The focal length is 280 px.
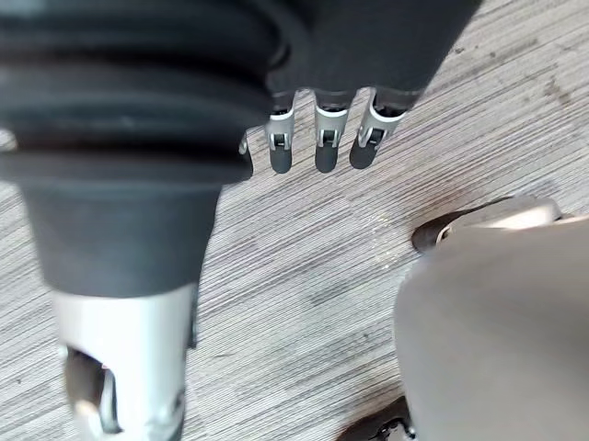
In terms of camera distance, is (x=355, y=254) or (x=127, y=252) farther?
(x=355, y=254)

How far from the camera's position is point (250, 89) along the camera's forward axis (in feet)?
0.175

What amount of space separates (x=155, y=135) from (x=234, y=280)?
0.561 m

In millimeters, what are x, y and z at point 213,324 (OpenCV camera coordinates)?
(-155, 199, 585)

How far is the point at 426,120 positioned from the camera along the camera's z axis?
55.8cm

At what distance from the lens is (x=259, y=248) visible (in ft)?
1.932

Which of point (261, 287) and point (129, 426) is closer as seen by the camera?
point (129, 426)

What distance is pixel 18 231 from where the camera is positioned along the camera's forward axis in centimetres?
71.9

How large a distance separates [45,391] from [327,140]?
879 millimetres

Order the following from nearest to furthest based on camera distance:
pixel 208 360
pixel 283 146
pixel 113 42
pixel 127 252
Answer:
pixel 113 42, pixel 127 252, pixel 283 146, pixel 208 360

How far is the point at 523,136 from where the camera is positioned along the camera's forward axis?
0.529 m

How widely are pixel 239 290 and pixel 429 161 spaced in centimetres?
46.5

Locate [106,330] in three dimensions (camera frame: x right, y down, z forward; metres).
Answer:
(-0.048, 0.026, 0.073)

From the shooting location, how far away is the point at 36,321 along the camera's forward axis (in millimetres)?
678

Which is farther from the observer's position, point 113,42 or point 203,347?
point 203,347

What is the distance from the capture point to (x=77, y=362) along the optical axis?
78 millimetres

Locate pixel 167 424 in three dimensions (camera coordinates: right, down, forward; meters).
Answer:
(-0.038, 0.062, 0.088)

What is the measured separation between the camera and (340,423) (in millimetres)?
529

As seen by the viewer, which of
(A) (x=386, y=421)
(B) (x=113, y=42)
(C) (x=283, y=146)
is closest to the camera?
(B) (x=113, y=42)

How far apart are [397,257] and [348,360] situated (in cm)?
22.0

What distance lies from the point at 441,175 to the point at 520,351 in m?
0.481

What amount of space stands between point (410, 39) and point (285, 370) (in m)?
0.582

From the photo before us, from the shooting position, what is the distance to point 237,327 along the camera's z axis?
574mm
